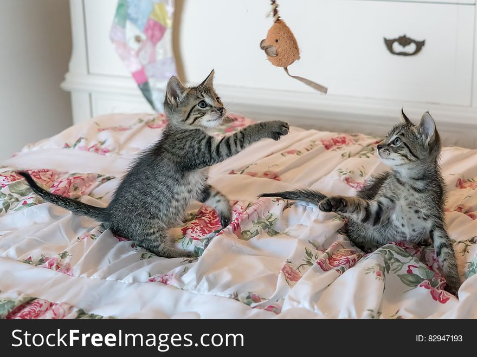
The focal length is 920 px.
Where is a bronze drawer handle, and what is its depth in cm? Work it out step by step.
Position in the image: (404, 44)
Opposite edges: (384, 43), (423, 46)
Apparent size = sqrt((423 - 384)^2 + (46 - 43)^2) = 39 px
Actual size ≈ 8.3 cm
Distance from the camera = focal length * actual size / apparent size = 920 * 8.3 / 39 = 195.8 cm
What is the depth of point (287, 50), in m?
1.496
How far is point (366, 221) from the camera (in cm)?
143.2
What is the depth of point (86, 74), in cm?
232.9
